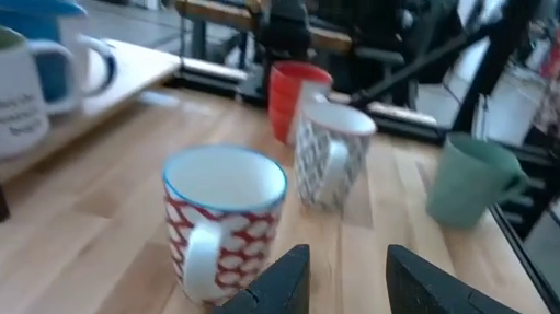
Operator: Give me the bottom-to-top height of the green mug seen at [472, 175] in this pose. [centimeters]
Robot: ~9.7 cm
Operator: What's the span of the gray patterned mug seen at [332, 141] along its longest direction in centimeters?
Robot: ~12.3 cm
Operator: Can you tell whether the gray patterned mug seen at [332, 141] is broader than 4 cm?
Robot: yes
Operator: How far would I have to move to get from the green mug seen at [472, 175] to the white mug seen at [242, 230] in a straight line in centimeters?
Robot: ~28.9 cm
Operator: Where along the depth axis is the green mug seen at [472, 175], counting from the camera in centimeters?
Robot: ~40.3 cm
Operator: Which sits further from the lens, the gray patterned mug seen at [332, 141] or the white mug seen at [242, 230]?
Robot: the gray patterned mug
